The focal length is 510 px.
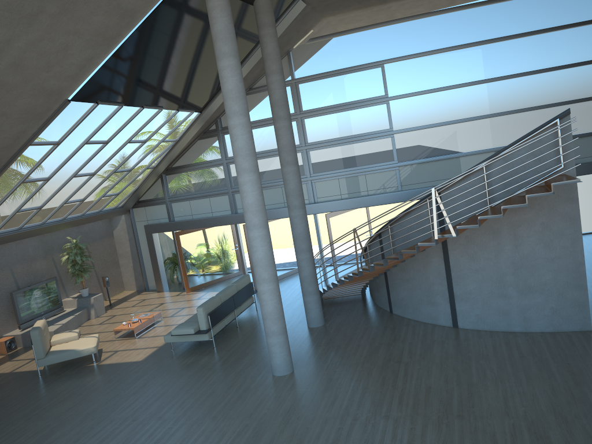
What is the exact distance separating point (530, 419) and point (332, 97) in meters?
9.91

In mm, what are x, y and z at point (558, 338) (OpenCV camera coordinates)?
(4282, 1898, 8355)

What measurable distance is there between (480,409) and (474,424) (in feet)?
1.23

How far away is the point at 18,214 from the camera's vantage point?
1189cm

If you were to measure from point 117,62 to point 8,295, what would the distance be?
26.3ft

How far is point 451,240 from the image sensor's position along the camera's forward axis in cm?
926

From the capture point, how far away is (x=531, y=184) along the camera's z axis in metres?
8.27

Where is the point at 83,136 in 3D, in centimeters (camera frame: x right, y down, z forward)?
(-437, -177, 1055)

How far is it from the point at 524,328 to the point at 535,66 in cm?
753

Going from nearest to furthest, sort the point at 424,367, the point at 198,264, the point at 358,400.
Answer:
1. the point at 358,400
2. the point at 424,367
3. the point at 198,264

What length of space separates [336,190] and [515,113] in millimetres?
5073

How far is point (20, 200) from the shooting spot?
37.1 ft

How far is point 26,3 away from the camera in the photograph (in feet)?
21.2

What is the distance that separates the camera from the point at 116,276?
1783cm

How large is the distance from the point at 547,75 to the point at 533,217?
252 inches

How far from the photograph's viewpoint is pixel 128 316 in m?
14.5

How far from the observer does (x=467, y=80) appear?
43.7 feet

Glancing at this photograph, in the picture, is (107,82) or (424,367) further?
(107,82)

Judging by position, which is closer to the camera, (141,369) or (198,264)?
(141,369)

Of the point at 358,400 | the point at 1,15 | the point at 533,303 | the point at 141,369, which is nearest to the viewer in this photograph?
the point at 1,15

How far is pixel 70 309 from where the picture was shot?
14996 mm

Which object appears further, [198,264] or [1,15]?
[198,264]

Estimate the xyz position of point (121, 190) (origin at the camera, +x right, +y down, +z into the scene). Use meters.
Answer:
(-5.18, -0.93, 15.18)
